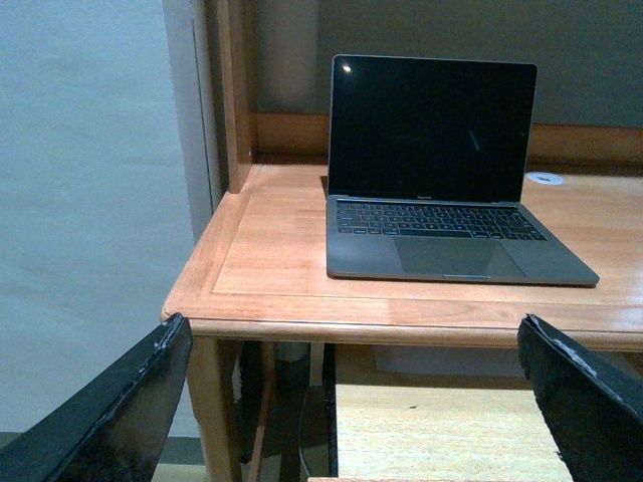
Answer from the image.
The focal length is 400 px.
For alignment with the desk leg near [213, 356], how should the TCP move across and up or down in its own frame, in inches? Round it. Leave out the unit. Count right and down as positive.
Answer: -5, 9
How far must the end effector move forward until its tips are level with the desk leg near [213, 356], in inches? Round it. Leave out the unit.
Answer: 9
